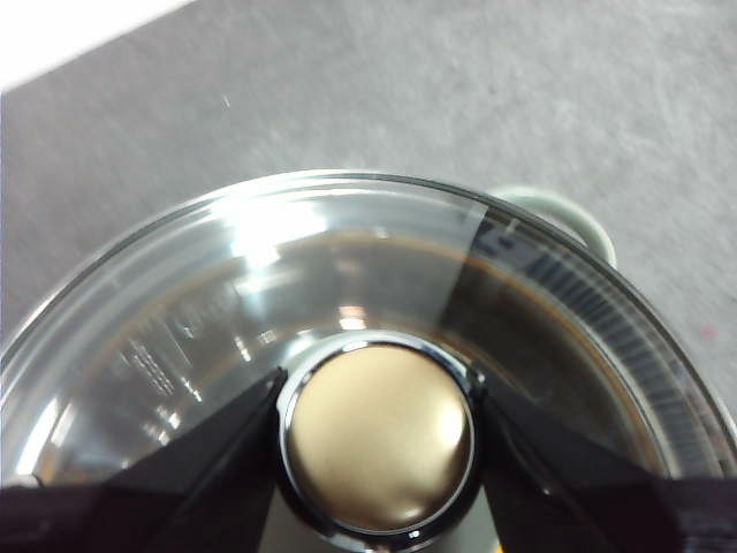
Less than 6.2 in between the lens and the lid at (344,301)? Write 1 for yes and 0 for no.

0

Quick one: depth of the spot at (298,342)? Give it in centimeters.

21.2 cm.

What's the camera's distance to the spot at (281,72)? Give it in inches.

17.9 in.

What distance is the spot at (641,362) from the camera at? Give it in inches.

7.4 in.

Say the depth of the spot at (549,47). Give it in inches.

19.4 in.

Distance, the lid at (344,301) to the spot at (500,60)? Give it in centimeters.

35.9 cm.

